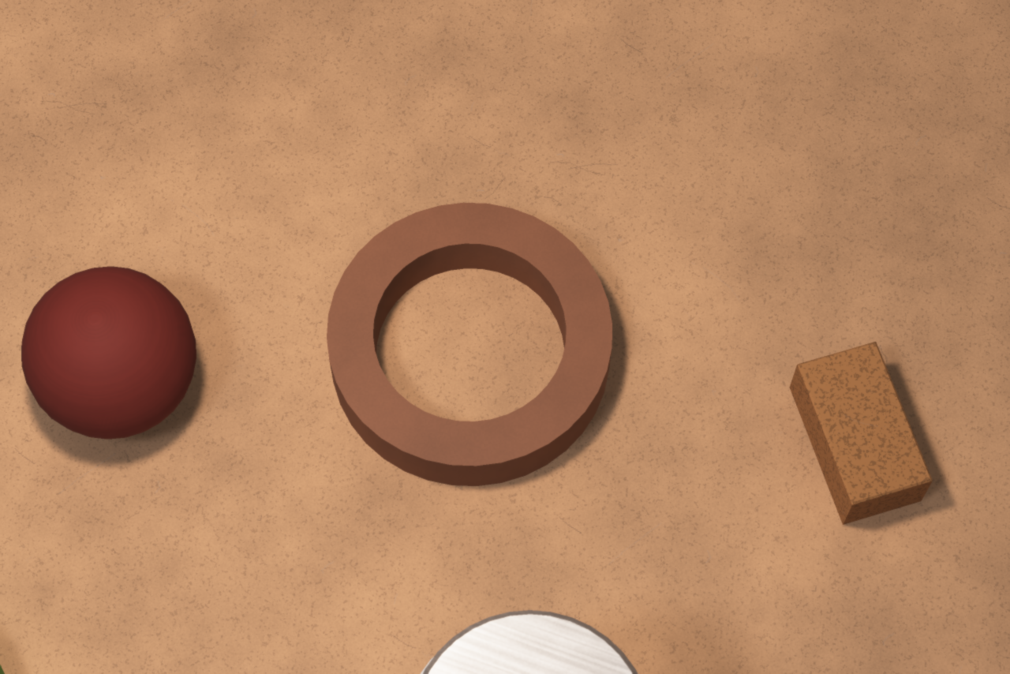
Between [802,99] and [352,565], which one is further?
[802,99]

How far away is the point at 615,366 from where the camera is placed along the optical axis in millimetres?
882

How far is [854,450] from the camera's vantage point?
0.841 metres

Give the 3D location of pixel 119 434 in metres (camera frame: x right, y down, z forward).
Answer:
(-0.147, 0.037, 0.837)

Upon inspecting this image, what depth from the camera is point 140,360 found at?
2.685 feet

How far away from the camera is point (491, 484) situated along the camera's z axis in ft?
2.829

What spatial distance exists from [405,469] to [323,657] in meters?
0.081

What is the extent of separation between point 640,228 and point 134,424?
224mm

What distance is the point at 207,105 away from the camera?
3.042 feet

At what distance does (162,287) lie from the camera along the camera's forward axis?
0.842 metres

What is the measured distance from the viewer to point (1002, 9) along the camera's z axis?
0.947 metres

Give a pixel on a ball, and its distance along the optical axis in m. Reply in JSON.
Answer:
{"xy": [108, 352], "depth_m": 0.814}

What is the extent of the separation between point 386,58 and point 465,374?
0.490ft

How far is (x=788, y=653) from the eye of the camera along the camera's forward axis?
2.745 feet

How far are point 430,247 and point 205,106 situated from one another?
12.6 cm

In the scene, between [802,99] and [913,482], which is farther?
[802,99]

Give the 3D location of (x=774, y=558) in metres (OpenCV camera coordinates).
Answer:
(0.105, 0.086, 0.851)
